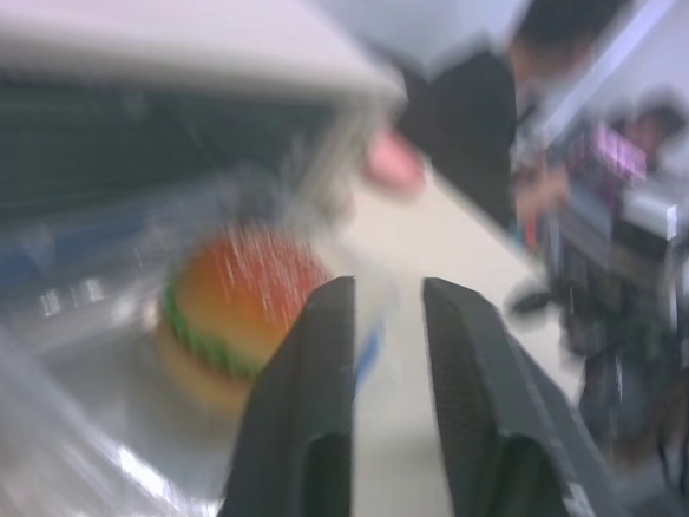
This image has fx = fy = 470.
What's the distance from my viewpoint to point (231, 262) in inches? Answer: 9.6
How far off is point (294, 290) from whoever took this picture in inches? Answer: 9.6
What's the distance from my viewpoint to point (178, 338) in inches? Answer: 9.2
